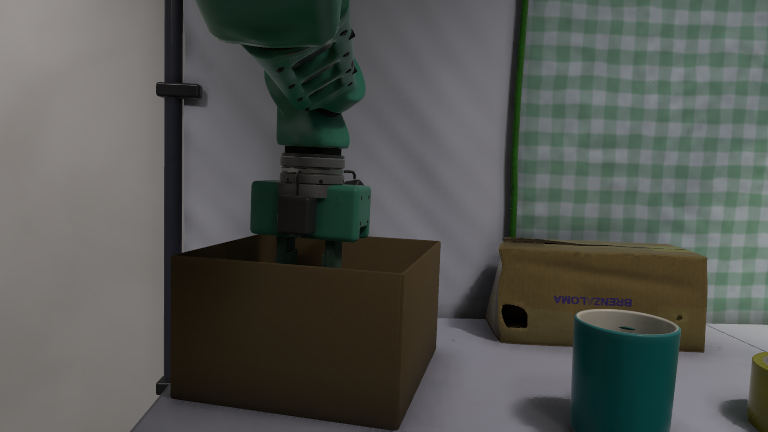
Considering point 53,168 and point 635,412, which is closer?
point 635,412

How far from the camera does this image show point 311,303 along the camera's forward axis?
468 millimetres

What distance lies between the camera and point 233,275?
0.482 meters

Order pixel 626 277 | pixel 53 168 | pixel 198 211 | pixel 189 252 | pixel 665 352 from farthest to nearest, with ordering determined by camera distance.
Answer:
pixel 53 168 > pixel 198 211 > pixel 626 277 > pixel 189 252 > pixel 665 352

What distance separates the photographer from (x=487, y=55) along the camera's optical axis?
82.1cm

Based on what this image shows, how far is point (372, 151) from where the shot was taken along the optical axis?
826mm

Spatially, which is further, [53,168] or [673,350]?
[53,168]

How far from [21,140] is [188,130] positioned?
360 mm

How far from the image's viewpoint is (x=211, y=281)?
48.8 centimetres

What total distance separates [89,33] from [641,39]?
0.873 m

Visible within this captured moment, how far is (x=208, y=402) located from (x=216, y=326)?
0.069 m

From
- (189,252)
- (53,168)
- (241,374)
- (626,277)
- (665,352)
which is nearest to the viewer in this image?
(665,352)

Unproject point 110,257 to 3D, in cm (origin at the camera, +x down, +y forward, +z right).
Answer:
(7.1, 97.6, -47.1)

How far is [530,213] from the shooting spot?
0.831 meters

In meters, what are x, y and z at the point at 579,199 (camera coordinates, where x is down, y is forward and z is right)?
(-0.024, 0.836, 0.288)

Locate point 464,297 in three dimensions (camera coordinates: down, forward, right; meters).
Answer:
(0.122, 0.851, 0.121)

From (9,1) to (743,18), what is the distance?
114.5 cm

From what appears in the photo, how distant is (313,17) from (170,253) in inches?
24.47

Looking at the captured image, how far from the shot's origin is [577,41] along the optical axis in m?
0.816

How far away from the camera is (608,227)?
842 mm

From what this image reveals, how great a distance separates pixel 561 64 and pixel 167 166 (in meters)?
0.581

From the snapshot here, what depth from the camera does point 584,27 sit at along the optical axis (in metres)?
0.815

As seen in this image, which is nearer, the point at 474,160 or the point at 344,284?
the point at 344,284
